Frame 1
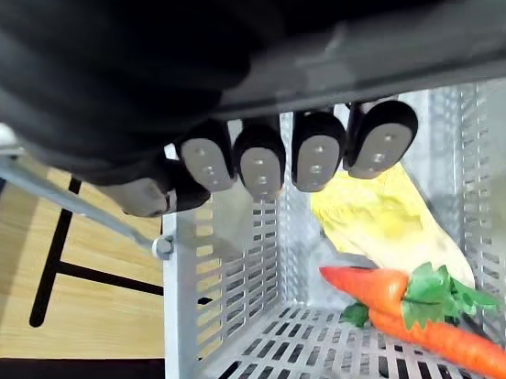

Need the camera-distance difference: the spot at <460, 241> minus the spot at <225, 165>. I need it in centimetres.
17.7 cm.
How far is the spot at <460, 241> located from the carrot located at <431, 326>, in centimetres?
10.0 cm.
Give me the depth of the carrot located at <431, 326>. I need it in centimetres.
21.6 cm.
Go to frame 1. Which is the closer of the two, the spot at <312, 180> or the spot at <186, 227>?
The spot at <312, 180>.
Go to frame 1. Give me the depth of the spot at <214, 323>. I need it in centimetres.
23.6 cm.
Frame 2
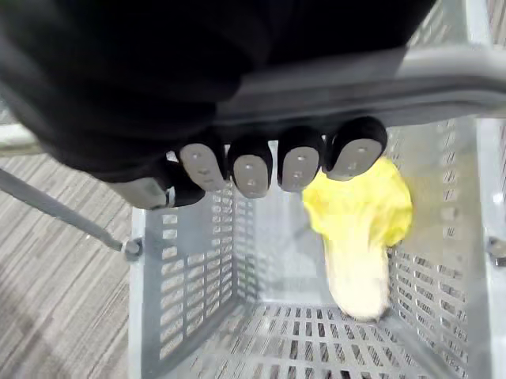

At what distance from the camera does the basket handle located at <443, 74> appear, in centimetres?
5.5 cm.
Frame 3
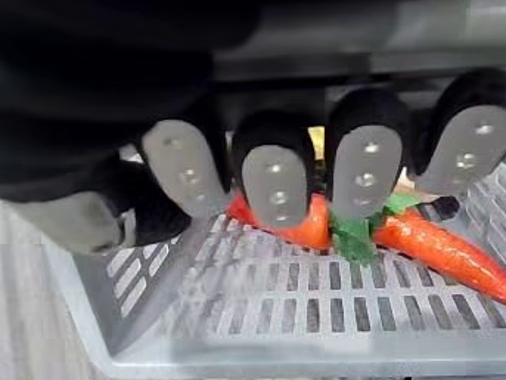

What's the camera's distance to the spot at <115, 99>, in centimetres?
6.4 cm.
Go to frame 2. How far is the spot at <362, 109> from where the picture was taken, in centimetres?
6.8 cm.
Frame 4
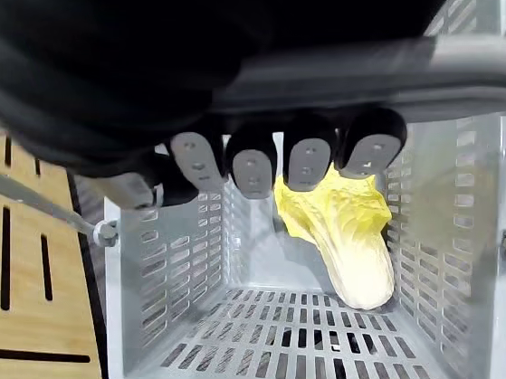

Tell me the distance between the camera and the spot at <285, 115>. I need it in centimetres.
7.9 cm.
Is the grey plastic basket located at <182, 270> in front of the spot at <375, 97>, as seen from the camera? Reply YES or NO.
NO.
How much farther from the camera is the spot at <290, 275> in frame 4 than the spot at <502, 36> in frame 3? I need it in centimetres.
29.3 cm.
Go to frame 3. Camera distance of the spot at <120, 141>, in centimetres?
7.0 cm.
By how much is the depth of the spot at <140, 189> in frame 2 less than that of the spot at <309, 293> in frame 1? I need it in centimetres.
23.7 cm.
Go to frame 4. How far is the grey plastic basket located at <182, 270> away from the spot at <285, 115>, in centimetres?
22.9 cm.
